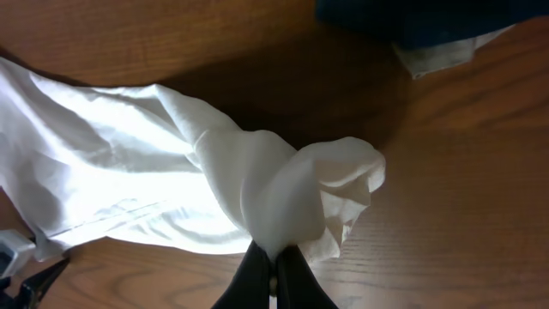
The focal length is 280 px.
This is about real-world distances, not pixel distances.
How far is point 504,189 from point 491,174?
16 millimetres

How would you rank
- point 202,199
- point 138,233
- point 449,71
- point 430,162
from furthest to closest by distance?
point 138,233 > point 202,199 > point 430,162 > point 449,71

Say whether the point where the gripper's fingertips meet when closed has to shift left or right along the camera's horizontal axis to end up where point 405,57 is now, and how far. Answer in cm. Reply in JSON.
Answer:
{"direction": "right", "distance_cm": 10.1}

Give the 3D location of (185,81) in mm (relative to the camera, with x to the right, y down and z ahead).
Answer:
(-91, -76, 292)

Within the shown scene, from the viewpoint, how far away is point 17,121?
1.226ft

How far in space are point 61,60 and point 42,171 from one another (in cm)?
16.2

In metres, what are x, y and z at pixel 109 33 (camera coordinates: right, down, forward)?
(-0.179, -0.131, 0.303)

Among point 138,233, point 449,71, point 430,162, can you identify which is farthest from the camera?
point 138,233

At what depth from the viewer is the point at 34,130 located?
0.37 meters

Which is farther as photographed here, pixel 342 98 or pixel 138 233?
pixel 138 233

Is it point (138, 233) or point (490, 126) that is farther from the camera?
point (138, 233)

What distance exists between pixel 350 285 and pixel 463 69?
234mm

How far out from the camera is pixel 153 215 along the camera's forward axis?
13.54 inches

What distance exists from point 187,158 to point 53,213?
0.825ft

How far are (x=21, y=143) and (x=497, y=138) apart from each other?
558 millimetres

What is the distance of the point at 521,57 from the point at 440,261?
0.612ft

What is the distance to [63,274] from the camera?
1.453 ft

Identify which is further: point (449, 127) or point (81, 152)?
point (81, 152)

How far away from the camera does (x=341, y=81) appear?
248 millimetres

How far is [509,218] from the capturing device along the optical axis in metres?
0.24

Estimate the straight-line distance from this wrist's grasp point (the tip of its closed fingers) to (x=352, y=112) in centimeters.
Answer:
18.7

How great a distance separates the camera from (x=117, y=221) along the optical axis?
361 millimetres

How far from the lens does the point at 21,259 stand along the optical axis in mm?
332

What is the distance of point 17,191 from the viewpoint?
0.40m

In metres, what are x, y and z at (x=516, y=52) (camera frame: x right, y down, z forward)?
(0.183, -0.075, 0.206)

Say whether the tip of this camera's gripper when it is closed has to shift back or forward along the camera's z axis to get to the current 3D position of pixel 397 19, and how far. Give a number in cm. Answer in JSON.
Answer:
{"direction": "forward", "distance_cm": 8.8}

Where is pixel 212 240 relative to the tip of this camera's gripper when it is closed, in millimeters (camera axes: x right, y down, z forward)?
(-70, 68, 231)
